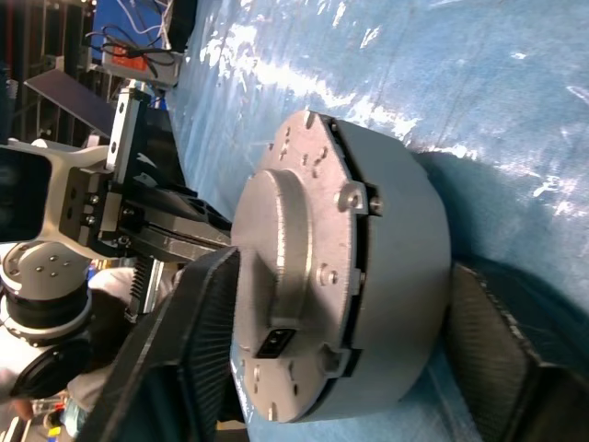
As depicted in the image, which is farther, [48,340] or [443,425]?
[48,340]

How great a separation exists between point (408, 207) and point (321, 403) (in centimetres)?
5.1

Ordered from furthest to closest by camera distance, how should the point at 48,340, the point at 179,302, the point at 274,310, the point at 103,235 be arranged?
the point at 48,340
the point at 103,235
the point at 274,310
the point at 179,302

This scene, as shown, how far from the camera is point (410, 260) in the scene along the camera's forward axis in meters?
0.081

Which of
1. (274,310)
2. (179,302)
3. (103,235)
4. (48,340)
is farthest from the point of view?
(48,340)

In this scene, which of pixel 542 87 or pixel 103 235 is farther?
pixel 103 235

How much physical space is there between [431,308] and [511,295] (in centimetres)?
1.8

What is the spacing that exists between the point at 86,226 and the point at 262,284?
10.9cm

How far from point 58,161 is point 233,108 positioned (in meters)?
0.202

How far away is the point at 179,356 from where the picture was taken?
0.201 ft

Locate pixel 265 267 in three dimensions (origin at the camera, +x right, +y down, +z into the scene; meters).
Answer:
(-0.006, 0.011, 0.098)

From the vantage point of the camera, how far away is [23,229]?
0.162m

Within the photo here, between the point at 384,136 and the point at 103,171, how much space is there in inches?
5.03

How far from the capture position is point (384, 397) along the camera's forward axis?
90mm

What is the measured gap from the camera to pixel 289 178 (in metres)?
0.103

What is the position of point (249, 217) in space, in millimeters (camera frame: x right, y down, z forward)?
(-12, -2, 115)

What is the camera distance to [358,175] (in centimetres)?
8.6

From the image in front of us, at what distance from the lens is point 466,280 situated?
0.077 m

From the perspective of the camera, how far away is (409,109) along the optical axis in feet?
0.419

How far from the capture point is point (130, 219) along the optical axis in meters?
0.168

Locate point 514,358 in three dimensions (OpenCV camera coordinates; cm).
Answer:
(3.9, 2.3, 6.3)

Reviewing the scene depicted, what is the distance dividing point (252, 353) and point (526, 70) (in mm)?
104

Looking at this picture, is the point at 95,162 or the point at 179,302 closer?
the point at 179,302
